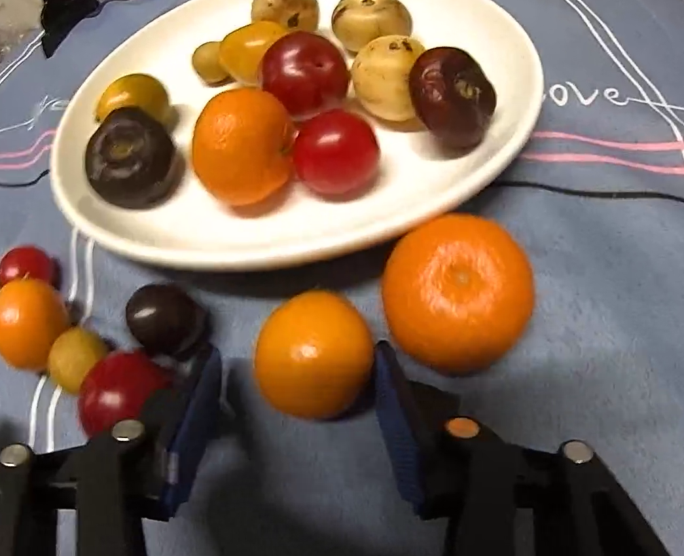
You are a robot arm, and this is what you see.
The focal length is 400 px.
Where along the depth axis is the point at (402, 192), counting from the camera in centimetres? A rough figure will do.
Approximately 15 cm
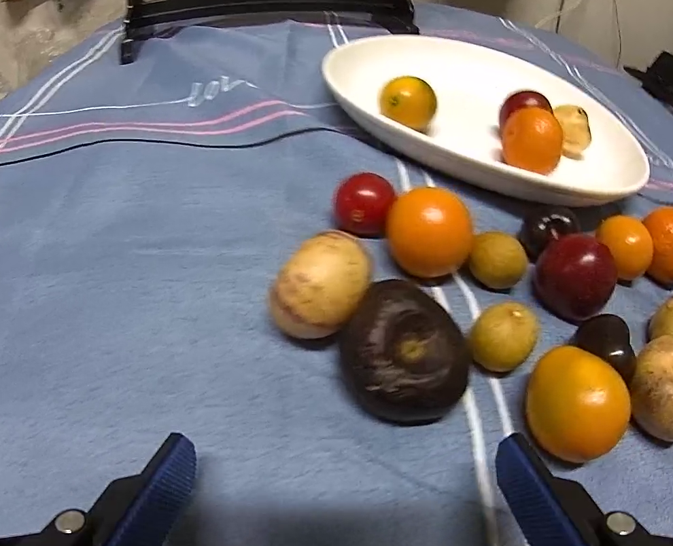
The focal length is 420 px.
Where along the depth axis is the point at (503, 37), counting from the camera in centimetres? A rough figure will do.
Approximately 52 cm
